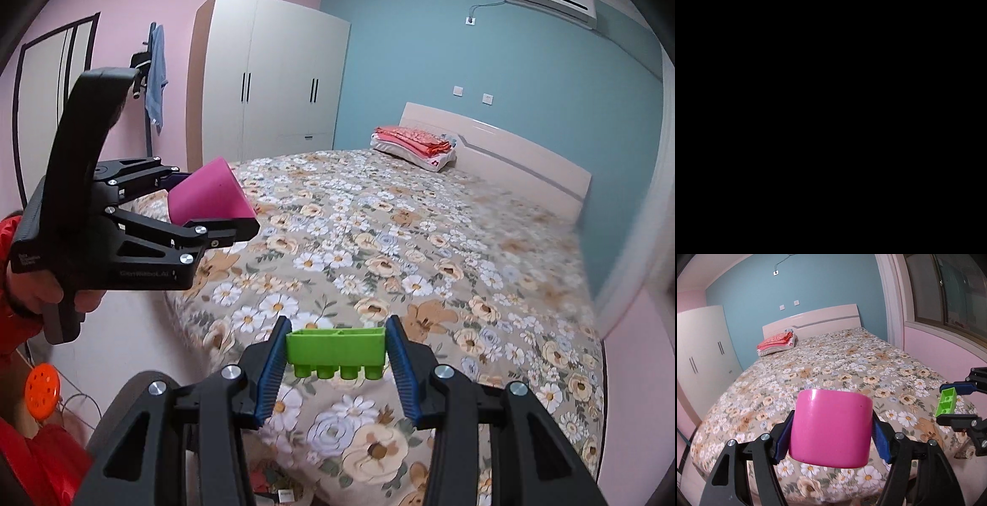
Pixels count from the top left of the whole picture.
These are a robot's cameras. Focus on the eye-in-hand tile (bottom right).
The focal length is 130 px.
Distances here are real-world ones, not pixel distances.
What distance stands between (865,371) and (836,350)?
1.864 ft

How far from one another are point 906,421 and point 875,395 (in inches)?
7.85

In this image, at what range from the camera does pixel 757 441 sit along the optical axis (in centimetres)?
6.6

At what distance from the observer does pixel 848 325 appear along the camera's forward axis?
202.7cm

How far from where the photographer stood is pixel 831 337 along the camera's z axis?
5.993 ft

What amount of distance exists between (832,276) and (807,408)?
2382 millimetres

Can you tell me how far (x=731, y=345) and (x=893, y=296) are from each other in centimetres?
323.1

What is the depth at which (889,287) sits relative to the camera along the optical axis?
144.5 cm

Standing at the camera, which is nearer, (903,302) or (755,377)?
(755,377)

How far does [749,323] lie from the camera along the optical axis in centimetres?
187.7

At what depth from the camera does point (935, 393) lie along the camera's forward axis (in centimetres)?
44.6

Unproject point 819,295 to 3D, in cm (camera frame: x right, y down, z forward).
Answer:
(-21.9, -146.7, 179.8)

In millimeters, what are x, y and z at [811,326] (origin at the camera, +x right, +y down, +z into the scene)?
(-347, -929, 2002)

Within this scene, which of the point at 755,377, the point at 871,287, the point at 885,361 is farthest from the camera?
the point at 871,287

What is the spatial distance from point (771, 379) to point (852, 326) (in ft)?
5.53

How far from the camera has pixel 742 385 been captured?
989 millimetres

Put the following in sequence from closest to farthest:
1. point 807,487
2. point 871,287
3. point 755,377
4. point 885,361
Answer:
point 807,487 → point 885,361 → point 755,377 → point 871,287

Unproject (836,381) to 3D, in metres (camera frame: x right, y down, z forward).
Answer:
(0.025, 0.005, 0.723)

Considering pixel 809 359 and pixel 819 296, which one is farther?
pixel 819 296

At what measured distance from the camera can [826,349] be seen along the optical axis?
1326 millimetres

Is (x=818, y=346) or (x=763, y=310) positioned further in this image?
(x=763, y=310)

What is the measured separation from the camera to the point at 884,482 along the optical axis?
246 millimetres

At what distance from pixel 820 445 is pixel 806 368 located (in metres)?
0.95
